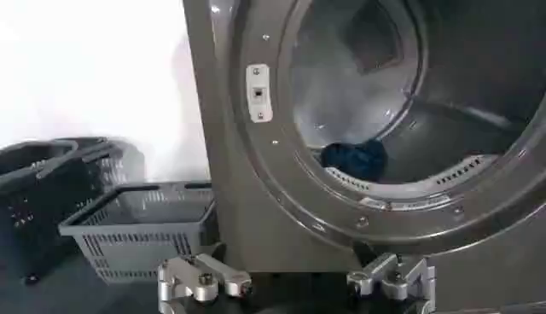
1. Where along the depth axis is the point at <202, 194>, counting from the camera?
Maybe 57.1 cm.
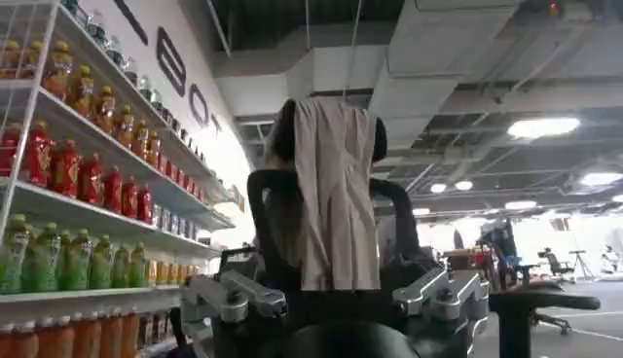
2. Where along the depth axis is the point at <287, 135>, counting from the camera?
Maybe 49.8 cm.
